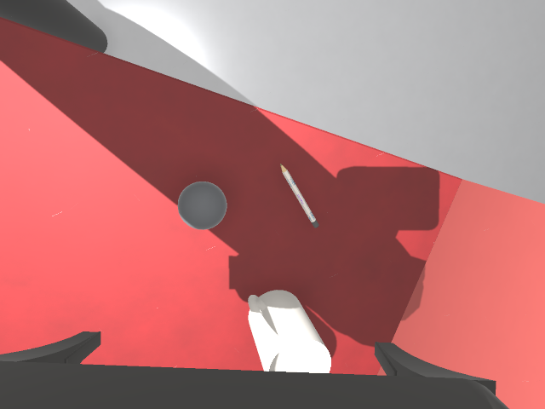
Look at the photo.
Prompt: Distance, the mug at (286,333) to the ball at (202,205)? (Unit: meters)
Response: 0.175 meters.

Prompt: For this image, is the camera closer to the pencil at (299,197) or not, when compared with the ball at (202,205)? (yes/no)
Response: No.

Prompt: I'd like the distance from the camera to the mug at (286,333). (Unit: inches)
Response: 17.3 inches.

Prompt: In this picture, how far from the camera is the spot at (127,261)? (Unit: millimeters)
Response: 474 millimeters.

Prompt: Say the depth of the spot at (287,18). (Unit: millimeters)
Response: 1265 millimeters.

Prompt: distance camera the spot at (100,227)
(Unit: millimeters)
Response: 456 millimeters.

